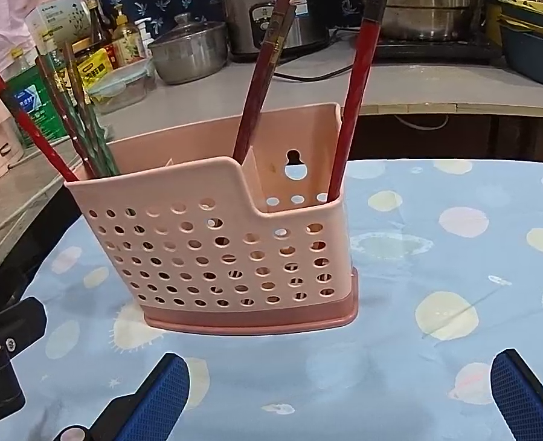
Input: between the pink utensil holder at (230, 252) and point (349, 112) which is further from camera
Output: The pink utensil holder at (230, 252).
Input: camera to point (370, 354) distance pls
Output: Around 23.7 cm.
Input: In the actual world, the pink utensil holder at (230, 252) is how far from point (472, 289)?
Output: Around 18.4 cm.
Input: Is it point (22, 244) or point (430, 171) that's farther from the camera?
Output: Point (22, 244).
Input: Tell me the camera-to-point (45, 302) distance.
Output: Around 36.8 cm.
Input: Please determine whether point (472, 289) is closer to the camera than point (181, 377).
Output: No.
